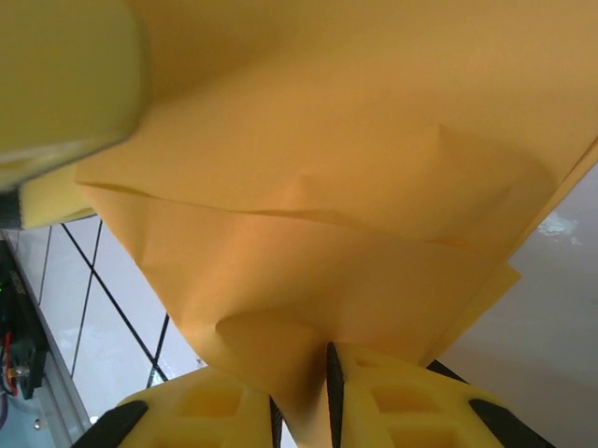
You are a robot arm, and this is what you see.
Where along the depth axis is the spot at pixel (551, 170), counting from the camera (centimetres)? 8.0
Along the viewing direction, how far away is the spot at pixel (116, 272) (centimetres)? 23.0
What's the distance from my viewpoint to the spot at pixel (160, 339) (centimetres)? 19.4
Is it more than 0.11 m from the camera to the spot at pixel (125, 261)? Yep
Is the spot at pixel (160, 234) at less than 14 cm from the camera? Yep
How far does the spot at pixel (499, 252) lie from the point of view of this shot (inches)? 3.4
